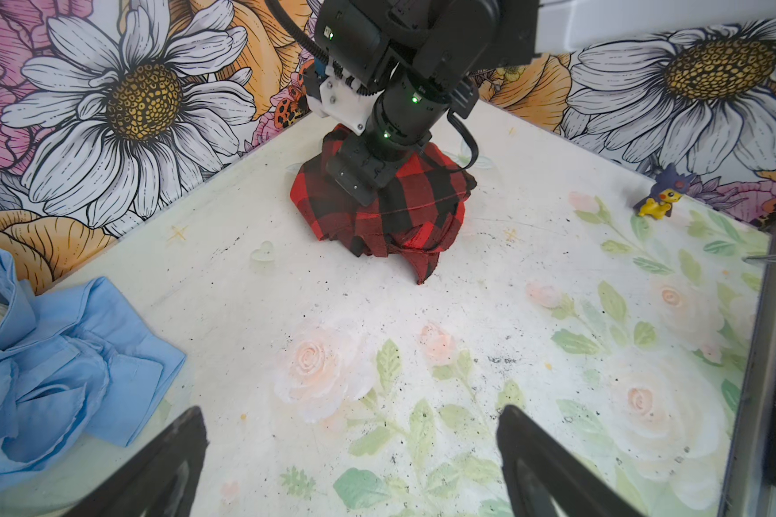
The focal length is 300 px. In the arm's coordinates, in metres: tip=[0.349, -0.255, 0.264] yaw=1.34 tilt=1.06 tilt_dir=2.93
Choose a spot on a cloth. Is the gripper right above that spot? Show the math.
Cloth: at (412, 222)
Going straight down, the gripper lands at: (358, 457)
Offset right in the image ~ 0.068 m
Offset up in the image ~ 0.218 m
Image right, in the arm's axes = (cos(yaw), sin(yaw)) = (cos(1.34), sin(1.34)) = (0.229, 0.973)
Image up, in the arm's axes = (-sin(yaw), cos(yaw)) = (-0.973, 0.229)
Move = offset right * image right + offset up * image up = 0.068 * (0.229, 0.973) + 0.218 * (-0.973, 0.229) = (-0.197, 0.116) m
Goal = tip + move = (0.349, -0.255) + (-0.197, 0.116) = (0.152, -0.139) m
Distance to move = sqrt((-0.197)**2 + 0.116**2) = 0.229 m
Lined up (within 0.02 m)? 0.229 >= 0.02, so no
